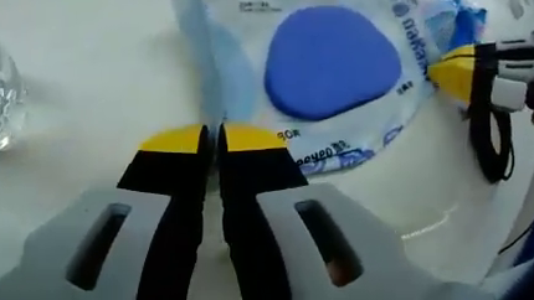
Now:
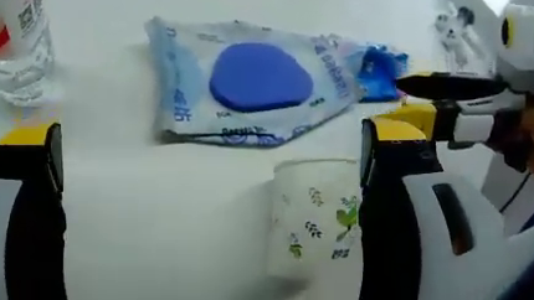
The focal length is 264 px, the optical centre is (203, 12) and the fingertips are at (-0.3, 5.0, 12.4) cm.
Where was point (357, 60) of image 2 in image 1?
[444, 24]
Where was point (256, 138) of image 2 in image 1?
[338, 160]
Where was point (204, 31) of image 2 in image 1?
out of view
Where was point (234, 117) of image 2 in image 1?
[303, 134]
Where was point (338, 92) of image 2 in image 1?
[423, 73]
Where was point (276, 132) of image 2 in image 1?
[362, 144]
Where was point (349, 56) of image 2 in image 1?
[431, 19]
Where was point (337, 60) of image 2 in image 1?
[419, 26]
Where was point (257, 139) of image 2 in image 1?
[339, 161]
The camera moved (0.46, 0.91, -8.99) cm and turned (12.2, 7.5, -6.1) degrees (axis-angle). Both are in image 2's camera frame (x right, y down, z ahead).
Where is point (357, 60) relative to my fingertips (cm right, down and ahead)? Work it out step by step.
Same point in image 1: (444, 24)
Lens distortion: noticeable, but triangulation still works here
Corrected for the turn = (444, 24) rotated by (-12.2, -7.5, 6.1) degrees = (390, 100)
Disparity in y = 100 - 60 = 40 px
Pixels from centre = 100 - 12 = 88 px
Depth = (focal length · move down - pixels from centre · move ahead) / disparity = (264 · 0.91 - 88 · (-8.99)) / 40 = (240.24 - (-791.12)) / 40 = 1031.36 / 40 = 25.8 cm
Right of the camera ≈ 17.3 cm
Down from the camera ≈ 5.3 cm
From the fingertips = (right, down, depth) - fingertips = (17.3, 5.3, 25.8) - (-0.3, 5.0, 12.4) = (17.6, 0.3, 13.4) cm
Between the fingers? no
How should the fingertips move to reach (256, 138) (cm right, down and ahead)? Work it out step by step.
Same point in image 1: (338, 160)
Lens distortion: too large to triangulate
Depth ≈ 19.2 cm
Right of the camera ≈ 4.3 cm
Down from the camera ≈ 10.1 cm
From the fingertips = (right, down, depth) - fingertips = (4.3, 10.1, 19.2) - (-0.3, 5.0, 12.4) = (4.6, 5.1, 6.8) cm
Between the fingers? no
